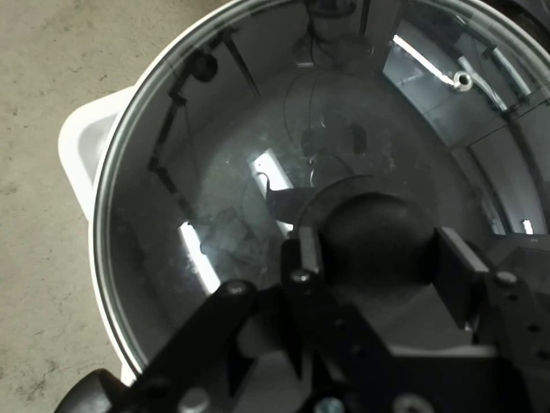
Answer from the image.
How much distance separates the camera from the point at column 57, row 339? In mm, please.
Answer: That's 1096mm.
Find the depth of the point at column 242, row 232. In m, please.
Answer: It's roughly 0.225m from the lens.
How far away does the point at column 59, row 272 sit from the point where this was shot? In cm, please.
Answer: 108.1cm, roughly.
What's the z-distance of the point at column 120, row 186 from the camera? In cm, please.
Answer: It's 22.5cm away.
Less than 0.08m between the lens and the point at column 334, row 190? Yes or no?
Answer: no
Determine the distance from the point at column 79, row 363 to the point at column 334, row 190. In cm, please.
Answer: My estimate is 113.5cm.
